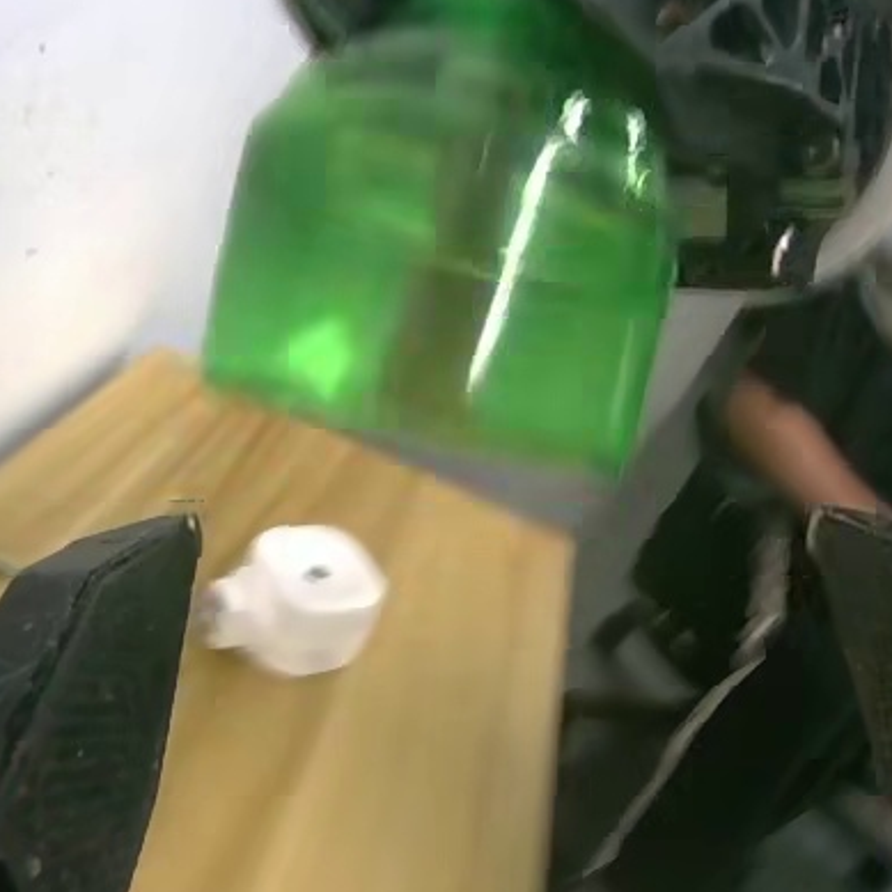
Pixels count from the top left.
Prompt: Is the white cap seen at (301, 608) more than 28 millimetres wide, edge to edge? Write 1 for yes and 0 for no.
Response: 1

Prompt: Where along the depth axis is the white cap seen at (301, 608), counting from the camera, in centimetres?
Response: 37.1 centimetres.

